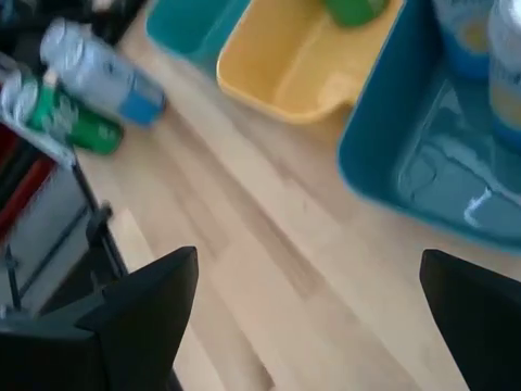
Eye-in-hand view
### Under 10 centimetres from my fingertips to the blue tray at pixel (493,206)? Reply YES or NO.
NO

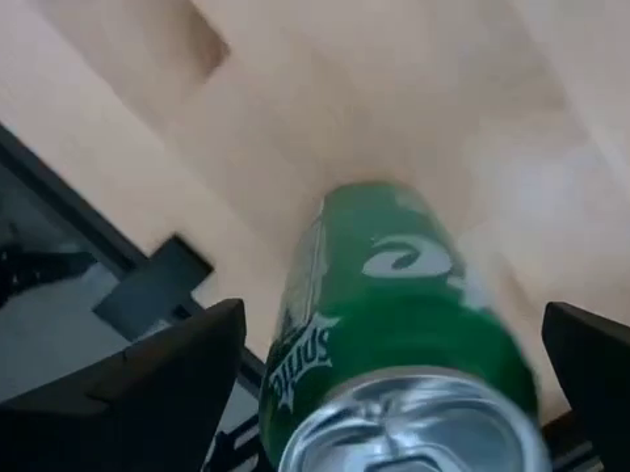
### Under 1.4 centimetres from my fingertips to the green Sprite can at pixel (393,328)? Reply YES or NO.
NO

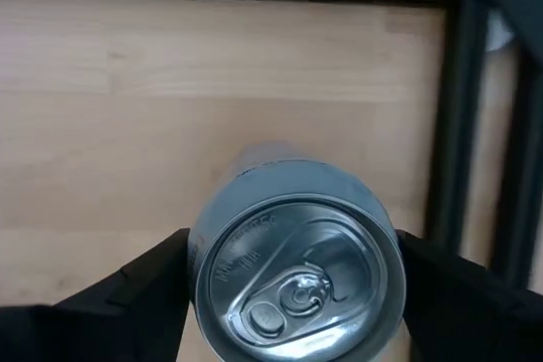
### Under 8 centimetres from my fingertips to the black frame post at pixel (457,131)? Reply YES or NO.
NO

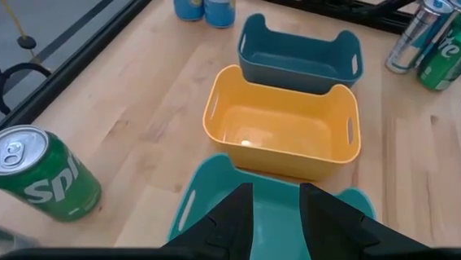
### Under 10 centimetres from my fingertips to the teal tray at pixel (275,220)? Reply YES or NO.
NO

